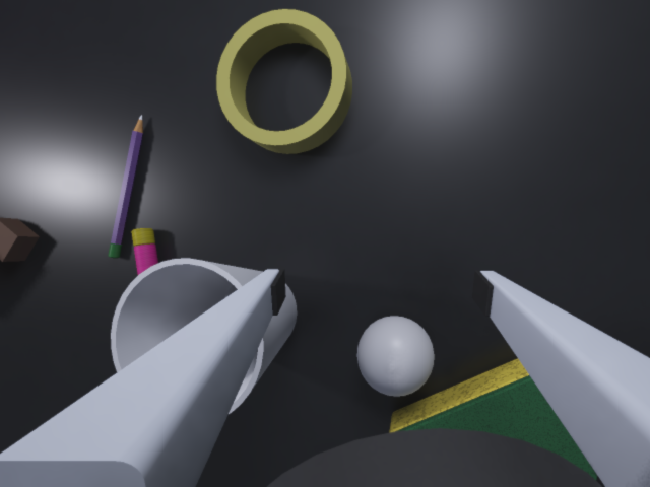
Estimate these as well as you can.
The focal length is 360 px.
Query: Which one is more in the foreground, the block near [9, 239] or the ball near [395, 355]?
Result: ball
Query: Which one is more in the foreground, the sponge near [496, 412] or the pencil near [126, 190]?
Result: sponge
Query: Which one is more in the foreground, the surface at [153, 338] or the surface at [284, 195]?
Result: surface at [153, 338]
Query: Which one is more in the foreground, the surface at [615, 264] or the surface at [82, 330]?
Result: surface at [615, 264]
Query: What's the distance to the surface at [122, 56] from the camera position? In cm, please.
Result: 31.6
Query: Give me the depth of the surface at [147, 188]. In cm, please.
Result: 30.9
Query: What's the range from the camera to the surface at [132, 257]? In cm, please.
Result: 31.2
